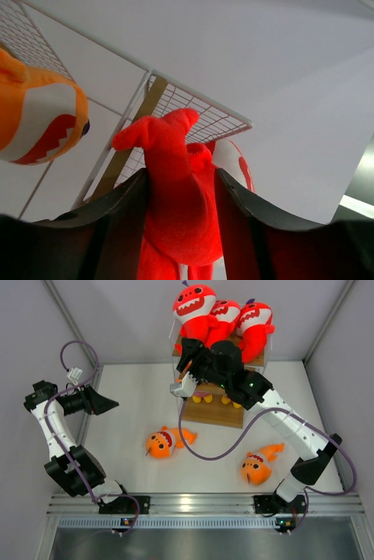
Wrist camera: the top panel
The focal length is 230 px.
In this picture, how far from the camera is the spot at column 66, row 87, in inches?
9 inches.

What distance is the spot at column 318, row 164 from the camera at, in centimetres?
58 centimetres.

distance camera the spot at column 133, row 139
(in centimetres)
12 centimetres.

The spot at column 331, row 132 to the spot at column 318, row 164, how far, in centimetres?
9 centimetres.

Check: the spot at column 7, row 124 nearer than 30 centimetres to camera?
Yes.

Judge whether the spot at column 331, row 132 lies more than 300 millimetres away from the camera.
Yes.

